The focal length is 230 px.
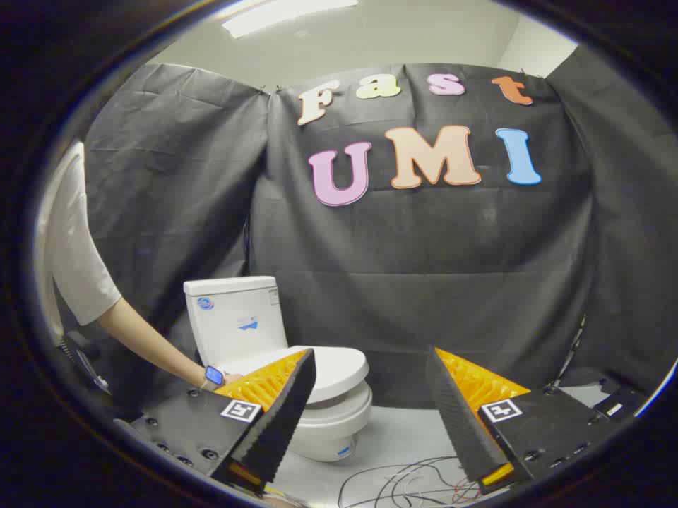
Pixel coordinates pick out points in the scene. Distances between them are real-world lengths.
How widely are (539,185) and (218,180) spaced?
51.95 inches

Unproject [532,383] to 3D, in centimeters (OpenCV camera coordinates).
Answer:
(74.4, 60.2, 52.8)

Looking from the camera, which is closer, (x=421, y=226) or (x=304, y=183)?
(x=421, y=226)

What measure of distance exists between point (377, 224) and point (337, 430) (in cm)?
77.7

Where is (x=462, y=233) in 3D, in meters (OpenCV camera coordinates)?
(0.416, -0.086, 0.708)

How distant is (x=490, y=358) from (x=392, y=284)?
1.667 feet

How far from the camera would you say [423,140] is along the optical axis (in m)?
0.734

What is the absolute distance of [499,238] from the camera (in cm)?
64.8

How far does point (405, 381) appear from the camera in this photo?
0.783 m

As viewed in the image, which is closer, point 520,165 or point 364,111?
point 520,165

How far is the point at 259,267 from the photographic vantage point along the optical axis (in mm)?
1069

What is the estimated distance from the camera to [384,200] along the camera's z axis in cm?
83.6

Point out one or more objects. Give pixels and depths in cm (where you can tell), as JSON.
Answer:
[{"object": "tank", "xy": [235, 313], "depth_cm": 70.0}, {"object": "toilet", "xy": [335, 371]}, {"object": "watch", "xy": [215, 375]}]

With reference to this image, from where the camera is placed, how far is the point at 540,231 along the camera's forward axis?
578mm

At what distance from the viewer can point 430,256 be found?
0.763m

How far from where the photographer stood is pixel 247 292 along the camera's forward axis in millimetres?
751

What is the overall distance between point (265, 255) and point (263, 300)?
1.048ft

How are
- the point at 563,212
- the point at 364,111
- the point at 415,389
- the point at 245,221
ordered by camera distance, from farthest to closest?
the point at 245,221 → the point at 364,111 → the point at 415,389 → the point at 563,212
